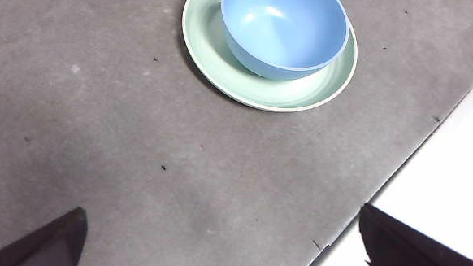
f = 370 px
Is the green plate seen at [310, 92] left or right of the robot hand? right
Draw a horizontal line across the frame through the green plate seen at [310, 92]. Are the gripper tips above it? no
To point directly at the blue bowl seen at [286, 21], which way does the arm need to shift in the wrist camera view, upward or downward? up
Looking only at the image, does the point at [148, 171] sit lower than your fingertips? no
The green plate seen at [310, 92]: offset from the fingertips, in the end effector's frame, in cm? right by 9.2 / down by 3.5 / forward by 28.7
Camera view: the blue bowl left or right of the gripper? right
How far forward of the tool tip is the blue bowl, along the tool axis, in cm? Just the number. 34.7
